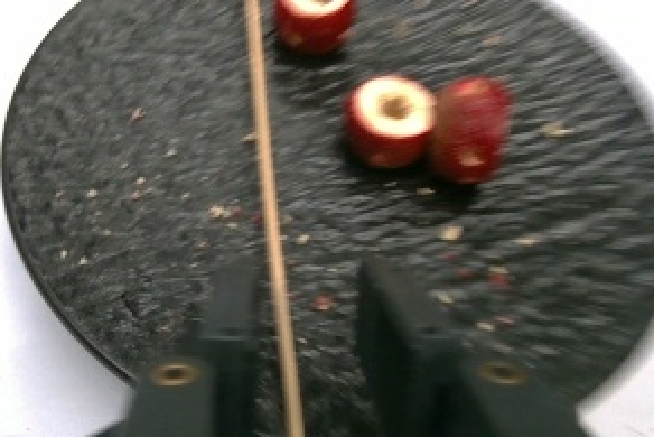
- Not the length, the width: how wide is the cored red fruit at 390,106 in cm?
= 2.7
- farther from camera: the thin wooden skewer at 290,364 or the cored red fruit at 390,106?
= cored red fruit
